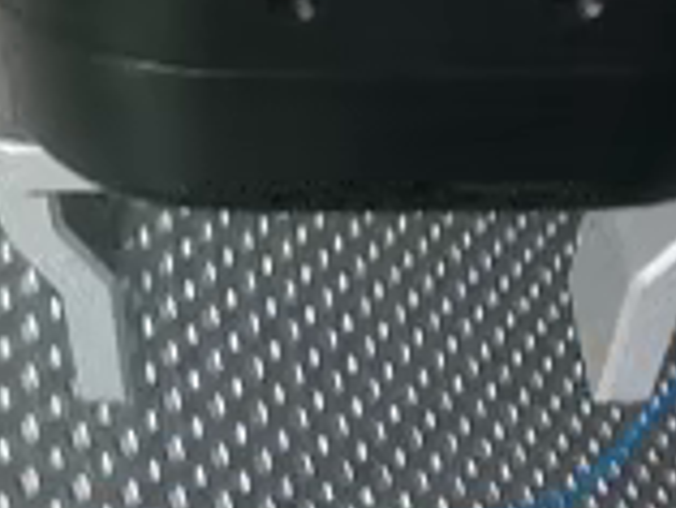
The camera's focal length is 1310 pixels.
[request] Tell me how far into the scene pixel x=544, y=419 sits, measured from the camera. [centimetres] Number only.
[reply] 62.5
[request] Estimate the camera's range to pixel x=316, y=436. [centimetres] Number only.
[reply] 54.0
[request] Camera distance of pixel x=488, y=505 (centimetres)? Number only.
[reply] 58.0
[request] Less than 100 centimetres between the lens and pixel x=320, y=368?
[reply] Yep
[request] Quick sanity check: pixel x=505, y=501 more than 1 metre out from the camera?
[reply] Nope
